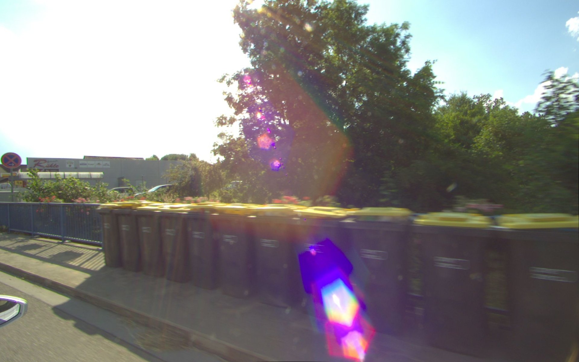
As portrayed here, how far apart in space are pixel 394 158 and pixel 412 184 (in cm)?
427

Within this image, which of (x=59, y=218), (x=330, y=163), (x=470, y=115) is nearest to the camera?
(x=59, y=218)

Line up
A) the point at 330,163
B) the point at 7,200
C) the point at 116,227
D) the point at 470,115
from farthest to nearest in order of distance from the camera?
the point at 470,115 > the point at 330,163 > the point at 7,200 > the point at 116,227

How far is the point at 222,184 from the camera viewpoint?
15590 mm

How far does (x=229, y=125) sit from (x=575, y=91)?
11775mm

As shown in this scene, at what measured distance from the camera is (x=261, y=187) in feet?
43.0

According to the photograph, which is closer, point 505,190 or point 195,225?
point 195,225

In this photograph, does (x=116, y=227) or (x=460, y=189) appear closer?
(x=116, y=227)

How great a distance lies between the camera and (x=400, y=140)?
1398cm

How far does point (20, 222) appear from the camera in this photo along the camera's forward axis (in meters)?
9.58

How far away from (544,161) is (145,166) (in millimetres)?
39305

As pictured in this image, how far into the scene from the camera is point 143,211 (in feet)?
14.9

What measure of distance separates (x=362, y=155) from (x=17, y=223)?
43.2 ft

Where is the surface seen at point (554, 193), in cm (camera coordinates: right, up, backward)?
(464, -12, -520)

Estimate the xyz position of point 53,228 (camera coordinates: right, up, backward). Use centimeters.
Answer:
(-654, -112, -819)

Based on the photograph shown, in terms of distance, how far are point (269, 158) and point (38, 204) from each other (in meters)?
7.55

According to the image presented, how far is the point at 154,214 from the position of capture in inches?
176

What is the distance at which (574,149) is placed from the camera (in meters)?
5.37

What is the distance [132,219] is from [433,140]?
40.9 ft

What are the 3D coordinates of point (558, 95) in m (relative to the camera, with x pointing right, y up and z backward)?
(5.92, 1.92, -6.52)

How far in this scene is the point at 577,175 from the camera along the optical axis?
494cm

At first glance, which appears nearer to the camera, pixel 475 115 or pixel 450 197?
pixel 450 197

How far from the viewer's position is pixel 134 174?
36662mm
